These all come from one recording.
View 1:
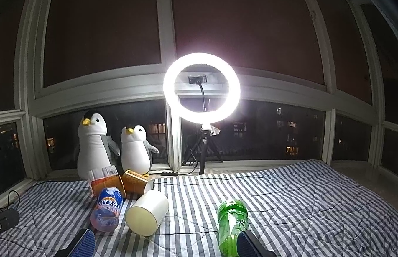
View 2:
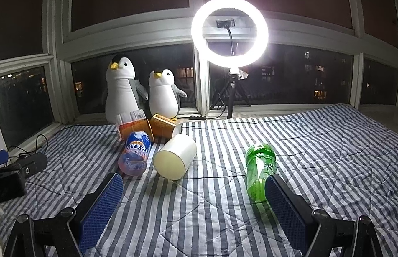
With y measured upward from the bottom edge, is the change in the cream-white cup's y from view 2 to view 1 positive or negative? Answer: negative
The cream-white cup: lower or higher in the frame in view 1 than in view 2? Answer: lower
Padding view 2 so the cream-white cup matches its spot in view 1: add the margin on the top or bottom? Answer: top
